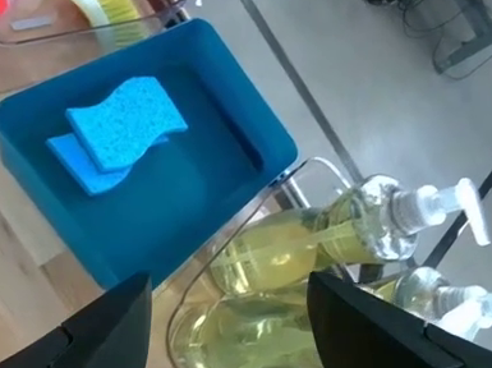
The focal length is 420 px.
With the sponge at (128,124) as the reference, is the blue bin at (133,229) down or up on screen? Answer: down
Please say which way the sponge must be moved horizontally for it to be centred in this photo. Answer: right
Quick one: the sponge wider than 27 millimeters? Reply YES or NO. Answer: YES
